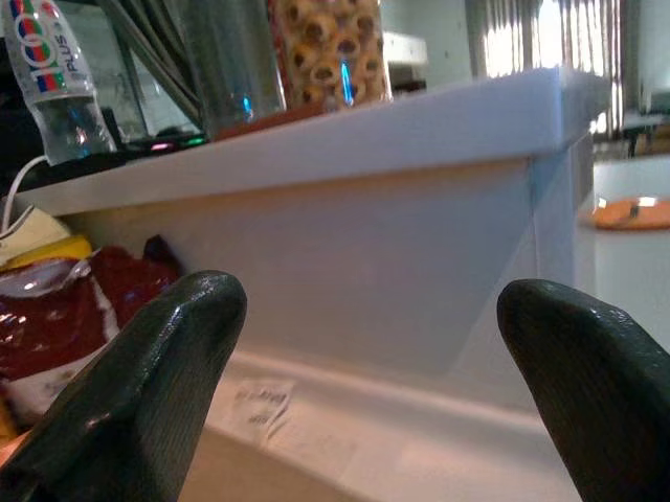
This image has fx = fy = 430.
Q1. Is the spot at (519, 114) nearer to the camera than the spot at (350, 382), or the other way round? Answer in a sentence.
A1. From the camera's viewpoint, the closer of the spot at (350, 382) and the spot at (519, 114) is the spot at (519, 114).

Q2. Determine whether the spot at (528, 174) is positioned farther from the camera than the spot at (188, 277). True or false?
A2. True.

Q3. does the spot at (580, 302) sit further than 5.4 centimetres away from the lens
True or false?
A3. True.

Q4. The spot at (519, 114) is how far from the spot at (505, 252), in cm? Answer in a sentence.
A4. The 3D distance between the spot at (505, 252) and the spot at (519, 114) comes to 7.5 centimetres.

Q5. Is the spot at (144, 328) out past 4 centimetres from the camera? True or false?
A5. True.

